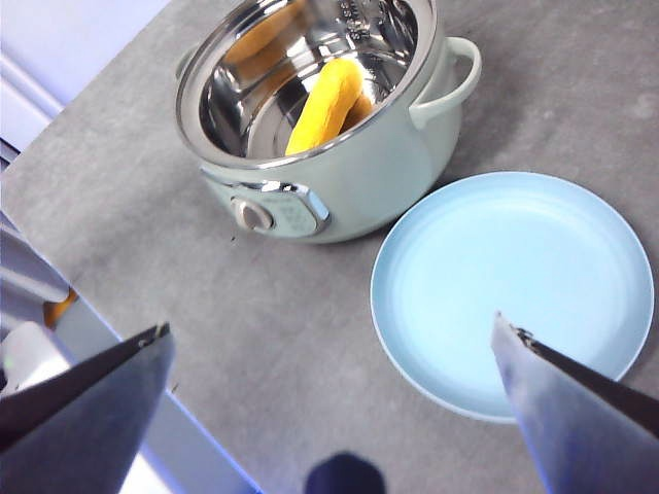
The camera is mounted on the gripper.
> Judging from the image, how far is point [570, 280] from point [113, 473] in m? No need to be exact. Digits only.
0.34
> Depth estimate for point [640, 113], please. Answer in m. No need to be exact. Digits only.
0.40
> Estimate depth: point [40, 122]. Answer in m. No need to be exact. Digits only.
1.31
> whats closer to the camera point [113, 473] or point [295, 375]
point [113, 473]
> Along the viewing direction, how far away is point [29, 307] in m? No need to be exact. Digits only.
1.53
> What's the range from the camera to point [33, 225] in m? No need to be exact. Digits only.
0.63
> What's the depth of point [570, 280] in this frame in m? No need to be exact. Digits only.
0.35
